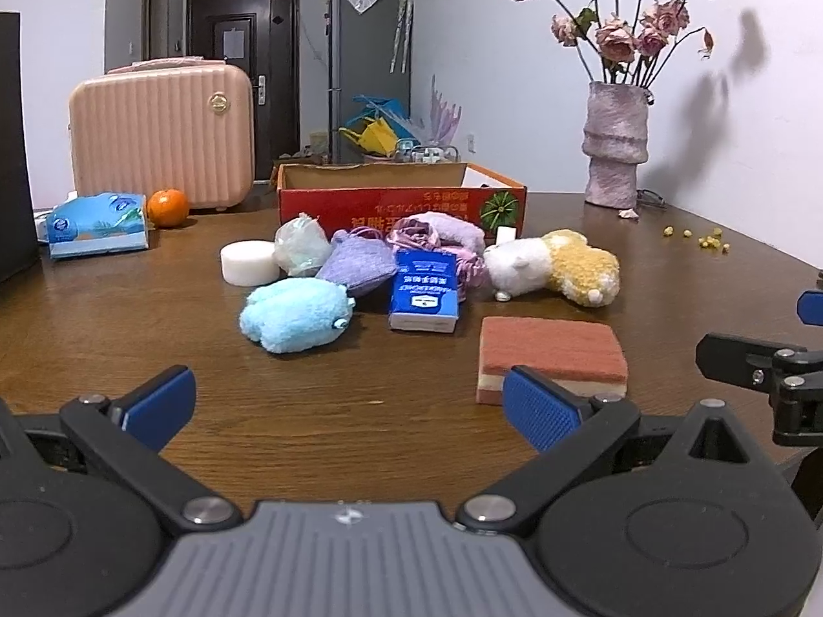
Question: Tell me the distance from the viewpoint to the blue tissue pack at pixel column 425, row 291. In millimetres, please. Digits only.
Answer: 383

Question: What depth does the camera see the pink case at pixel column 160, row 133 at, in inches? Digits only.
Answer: 27.4

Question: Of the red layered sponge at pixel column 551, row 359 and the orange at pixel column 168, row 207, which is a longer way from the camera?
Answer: orange

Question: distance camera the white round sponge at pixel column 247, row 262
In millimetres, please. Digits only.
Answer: 472

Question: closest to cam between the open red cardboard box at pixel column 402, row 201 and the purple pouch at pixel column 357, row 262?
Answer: purple pouch

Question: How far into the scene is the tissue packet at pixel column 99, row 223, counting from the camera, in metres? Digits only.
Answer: 0.541

